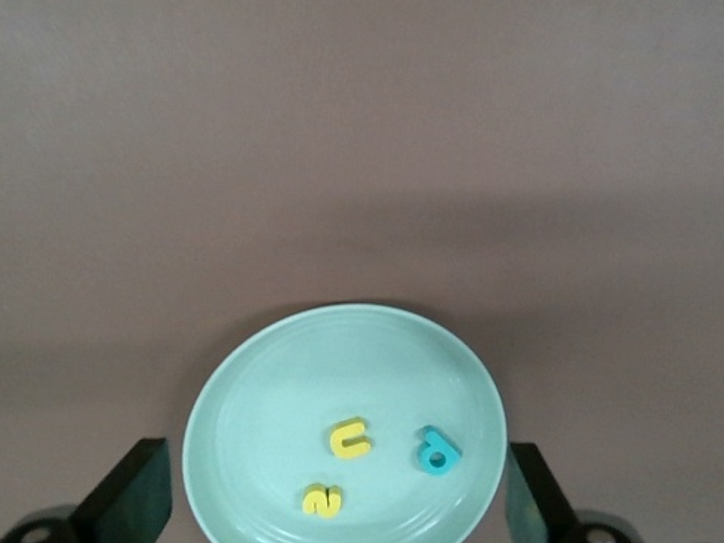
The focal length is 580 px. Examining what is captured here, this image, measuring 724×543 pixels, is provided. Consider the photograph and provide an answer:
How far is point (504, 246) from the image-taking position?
0.360 m

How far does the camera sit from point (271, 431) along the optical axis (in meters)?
0.369

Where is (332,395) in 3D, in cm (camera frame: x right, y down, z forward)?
(-1.9, 7.8, 36.8)

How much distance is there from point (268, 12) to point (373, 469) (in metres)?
0.290

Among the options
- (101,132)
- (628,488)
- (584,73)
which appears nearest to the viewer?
(101,132)

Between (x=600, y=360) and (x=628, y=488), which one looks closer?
(x=600, y=360)

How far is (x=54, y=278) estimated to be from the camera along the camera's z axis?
334 millimetres

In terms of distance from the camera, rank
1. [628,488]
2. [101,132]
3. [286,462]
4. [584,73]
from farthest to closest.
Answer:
[628,488] > [286,462] > [584,73] > [101,132]

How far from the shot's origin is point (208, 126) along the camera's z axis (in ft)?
1.056

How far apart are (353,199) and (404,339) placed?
93 mm

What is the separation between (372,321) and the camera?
0.352 meters

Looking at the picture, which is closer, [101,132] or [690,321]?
[101,132]

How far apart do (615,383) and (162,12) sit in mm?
369

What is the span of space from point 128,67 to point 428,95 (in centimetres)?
16.8

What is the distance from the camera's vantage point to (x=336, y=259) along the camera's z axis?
0.350 m

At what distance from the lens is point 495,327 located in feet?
1.227

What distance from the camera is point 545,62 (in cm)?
33.3

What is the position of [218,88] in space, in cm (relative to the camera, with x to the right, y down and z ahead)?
(-8.0, -10.2, 31.7)

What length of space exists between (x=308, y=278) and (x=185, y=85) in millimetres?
131

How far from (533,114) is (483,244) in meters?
0.085

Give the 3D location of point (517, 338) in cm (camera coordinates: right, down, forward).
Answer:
(10.3, 4.4, 37.8)

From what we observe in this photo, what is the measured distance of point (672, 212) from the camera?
0.367 meters

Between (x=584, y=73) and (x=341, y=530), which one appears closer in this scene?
(x=584, y=73)
